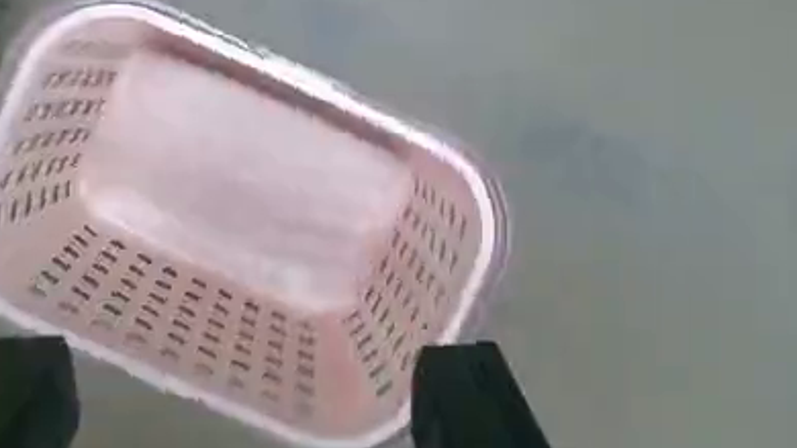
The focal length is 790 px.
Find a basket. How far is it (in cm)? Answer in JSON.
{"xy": [189, 207], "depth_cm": 60.7}
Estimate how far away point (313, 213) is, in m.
0.609
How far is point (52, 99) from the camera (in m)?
0.481
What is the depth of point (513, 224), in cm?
61.6
